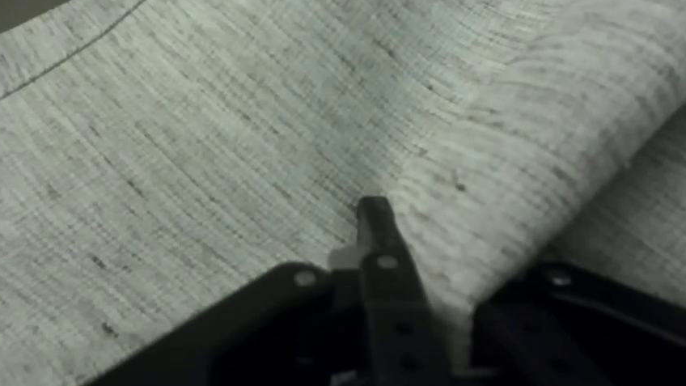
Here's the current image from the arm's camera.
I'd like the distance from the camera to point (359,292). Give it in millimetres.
Estimated at 118 mm.

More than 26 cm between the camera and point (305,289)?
no

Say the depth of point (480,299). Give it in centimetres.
Its depth is about 11.1 cm.

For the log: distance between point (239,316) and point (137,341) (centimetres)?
I'd say 3.9 cm.

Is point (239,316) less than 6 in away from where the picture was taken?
yes

